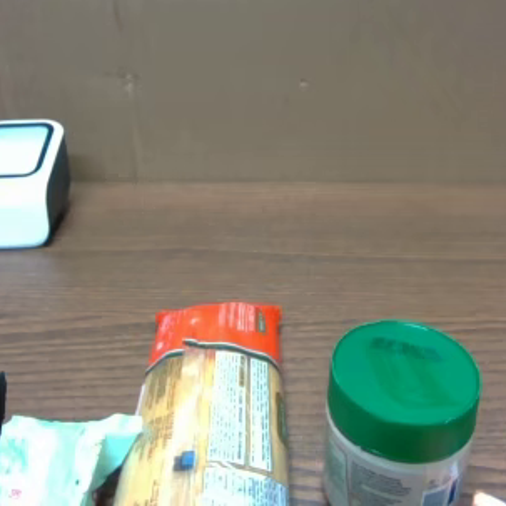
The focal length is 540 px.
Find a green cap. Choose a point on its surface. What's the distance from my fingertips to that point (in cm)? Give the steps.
Where the fingertips would meet: pixel (256, 402), depth ≈ 9.5 cm
Green cap: pixel (404, 378), depth ≈ 23.5 cm
Ahead = object depth − fingertip depth = 23.5 − 9.5 = 14.0 cm
Right of the fingertips ≈ 6.4 cm
Down from the fingertips ≈ 4.1 cm
Distance = √(ahead² + right² + down²) = √(14.0² + 6.4² + 4.1²) = 15.9 cm
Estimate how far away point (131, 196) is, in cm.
60.8
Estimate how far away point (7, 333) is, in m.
0.397
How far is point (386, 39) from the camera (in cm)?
56.1
